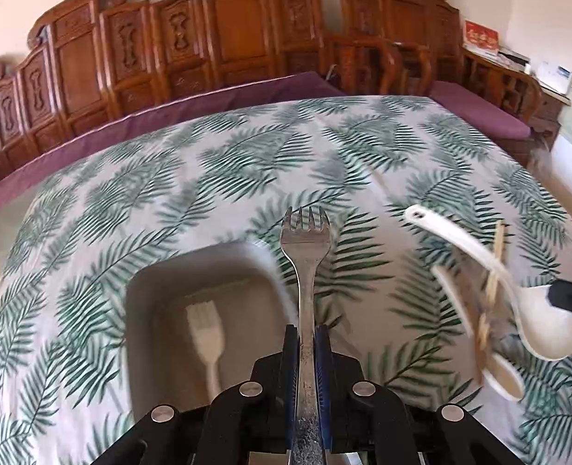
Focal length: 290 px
Operator: How far is the point at [270, 90] away from the point at [241, 405] in inches? Just the number.
Robot: 42.1
Operator: Along the camera's depth axis, how much farther is the point at [269, 124] than the point at [241, 405] in inches? Just the number.
Robot: 16.9
Operator: I'd like to know the distance between the point at [474, 48] and the point at [378, 164]. Use inches. Just the number.
Robot: 60.0
Operator: What distance separates the point at [160, 277] from the camera in inches? Just the number.
Robot: 8.6
Operator: If I drew a straight line from the point at [273, 176] to the point at [269, 124], how long would it be in inches? Just the number.
Robot: 6.8
Operator: Can you see whether the point at [270, 90] or the point at [378, 164] is farther from the camera?
Robot: point at [270, 90]
Operator: Say which is nearer to the lens: the point at [474, 48] or the point at [273, 176].
Robot: point at [273, 176]
